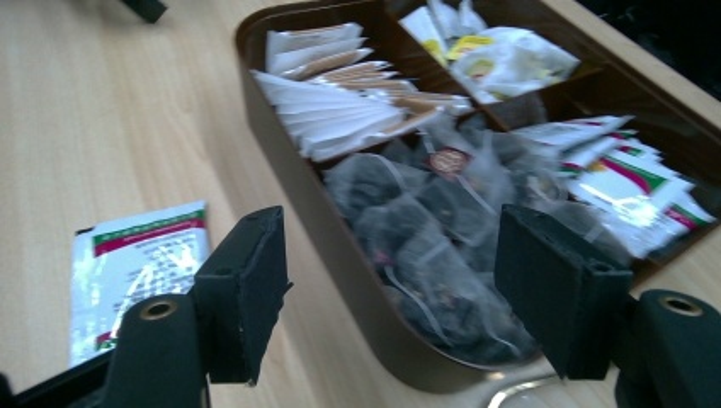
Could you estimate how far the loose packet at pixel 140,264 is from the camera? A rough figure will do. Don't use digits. Twenty centimetres
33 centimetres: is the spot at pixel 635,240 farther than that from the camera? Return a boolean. False
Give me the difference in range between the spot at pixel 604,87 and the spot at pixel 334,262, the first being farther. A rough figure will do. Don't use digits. Nine centimetres
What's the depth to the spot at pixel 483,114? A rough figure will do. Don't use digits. Twenty-three centimetres
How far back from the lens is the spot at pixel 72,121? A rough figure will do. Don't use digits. Twenty-five centimetres
